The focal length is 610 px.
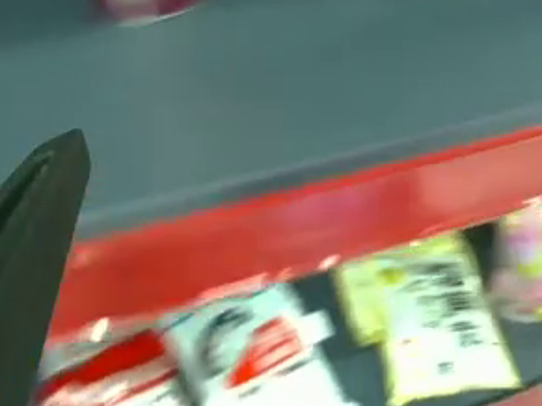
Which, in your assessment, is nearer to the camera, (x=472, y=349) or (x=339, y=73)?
(x=339, y=73)

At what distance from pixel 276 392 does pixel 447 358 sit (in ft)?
0.592

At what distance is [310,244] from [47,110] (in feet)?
0.467

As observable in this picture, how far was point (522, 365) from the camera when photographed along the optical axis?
2.141 ft

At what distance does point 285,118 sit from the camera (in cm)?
28.5

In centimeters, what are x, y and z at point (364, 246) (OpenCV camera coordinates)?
(4.2, 2.0, 27.7)

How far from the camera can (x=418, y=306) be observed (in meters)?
0.663

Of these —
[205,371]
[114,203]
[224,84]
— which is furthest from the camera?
[205,371]

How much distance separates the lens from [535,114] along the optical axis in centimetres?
28.3

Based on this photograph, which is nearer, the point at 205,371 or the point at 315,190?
the point at 315,190

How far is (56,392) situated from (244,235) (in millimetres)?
420

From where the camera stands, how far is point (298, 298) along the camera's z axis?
2.297 ft

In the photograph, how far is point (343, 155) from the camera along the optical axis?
0.875ft

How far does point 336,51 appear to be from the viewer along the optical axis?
32.0cm

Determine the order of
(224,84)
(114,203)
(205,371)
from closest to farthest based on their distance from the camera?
(114,203) < (224,84) < (205,371)

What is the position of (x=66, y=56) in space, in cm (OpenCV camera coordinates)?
(-11.0, -7.8, 32.5)

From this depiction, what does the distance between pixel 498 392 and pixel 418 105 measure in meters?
0.454

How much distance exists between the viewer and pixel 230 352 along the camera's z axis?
2.009ft

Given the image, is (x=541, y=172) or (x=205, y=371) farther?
(x=205, y=371)

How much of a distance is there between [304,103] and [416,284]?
1.434ft

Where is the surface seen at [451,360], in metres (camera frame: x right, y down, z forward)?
(0.185, 0.161, 0.631)

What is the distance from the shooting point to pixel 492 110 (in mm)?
284
